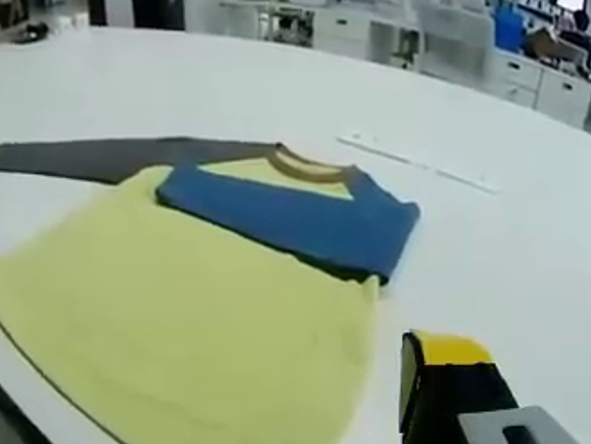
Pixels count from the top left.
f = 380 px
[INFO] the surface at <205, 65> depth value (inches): 36.0
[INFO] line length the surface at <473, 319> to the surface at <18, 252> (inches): 18.7
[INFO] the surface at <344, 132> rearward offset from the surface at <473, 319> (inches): 12.1
